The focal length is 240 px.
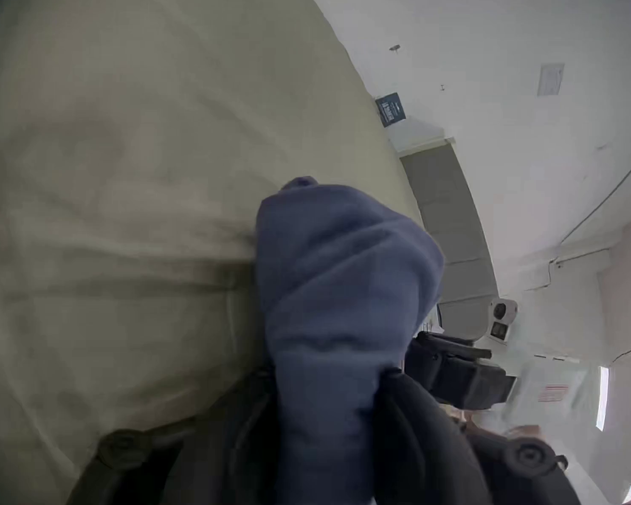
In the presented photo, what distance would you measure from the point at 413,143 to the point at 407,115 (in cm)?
20.3

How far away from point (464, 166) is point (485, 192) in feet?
1.582

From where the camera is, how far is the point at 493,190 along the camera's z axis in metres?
1.562

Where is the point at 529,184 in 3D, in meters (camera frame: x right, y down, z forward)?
(1.763, -0.591, 1.417)

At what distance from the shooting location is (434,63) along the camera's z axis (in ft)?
2.318

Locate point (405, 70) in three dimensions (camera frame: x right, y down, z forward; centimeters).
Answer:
(35.7, -75.7, 76.3)

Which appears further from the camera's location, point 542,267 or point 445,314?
point 542,267

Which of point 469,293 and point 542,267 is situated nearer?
point 469,293

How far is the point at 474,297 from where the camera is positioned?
0.808 meters

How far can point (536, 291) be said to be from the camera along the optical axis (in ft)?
9.437

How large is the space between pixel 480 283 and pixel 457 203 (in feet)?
1.232

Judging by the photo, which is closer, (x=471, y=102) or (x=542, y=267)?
(x=471, y=102)

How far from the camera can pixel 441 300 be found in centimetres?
86.5

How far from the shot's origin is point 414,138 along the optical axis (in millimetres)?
1142

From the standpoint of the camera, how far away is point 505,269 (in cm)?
321.3

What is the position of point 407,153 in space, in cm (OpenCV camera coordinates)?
(48.2, -53.0, 115.5)

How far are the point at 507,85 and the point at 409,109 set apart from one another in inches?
21.17

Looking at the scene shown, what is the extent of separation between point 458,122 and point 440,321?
39.77 inches

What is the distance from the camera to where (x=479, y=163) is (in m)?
1.286

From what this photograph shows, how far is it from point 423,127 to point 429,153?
0.146 metres

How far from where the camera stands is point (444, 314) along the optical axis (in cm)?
84.3
